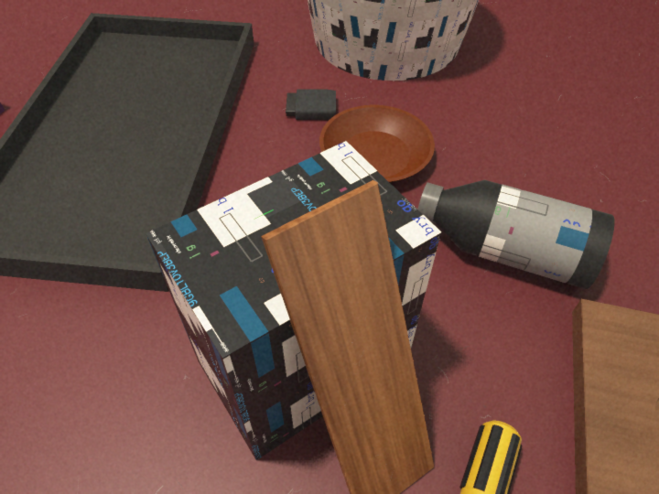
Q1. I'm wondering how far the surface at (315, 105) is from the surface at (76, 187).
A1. 228 mm

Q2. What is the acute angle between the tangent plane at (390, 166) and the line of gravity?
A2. 90°

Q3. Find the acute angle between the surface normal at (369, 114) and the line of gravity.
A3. 44°

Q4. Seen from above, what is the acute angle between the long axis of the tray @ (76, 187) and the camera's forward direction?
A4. 6°

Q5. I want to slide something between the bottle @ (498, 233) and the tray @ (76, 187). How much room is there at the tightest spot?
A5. 181 mm

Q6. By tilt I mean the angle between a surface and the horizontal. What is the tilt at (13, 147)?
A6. 90°

